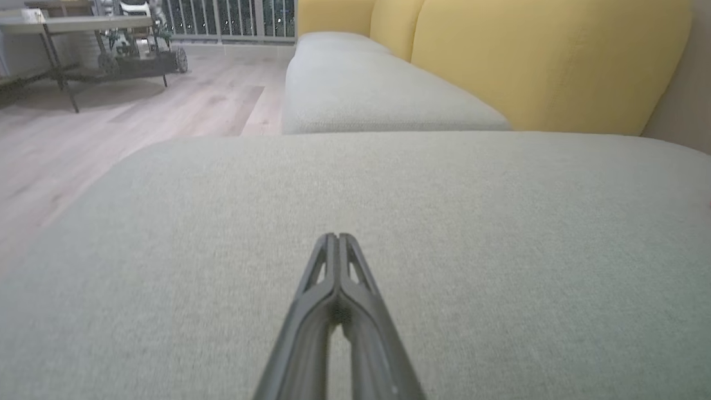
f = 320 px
Between the surface at (549, 148) and the surface at (342, 271), how far is it? Round it. Tell me briefly.
Best guess: 51 cm.
Which of these two is further from the camera: the surface at (579, 40), the surface at (416, 71)? Tell me briefly.
The surface at (416, 71), I'd say.
For this image, determine the depth of the surface at (185, 173). Round it. Tell me briefly.
37 cm, roughly.
Could you estimate how far the surface at (182, 202) is from the camera? Round it. Tell me briefly.
Depth: 32 cm.
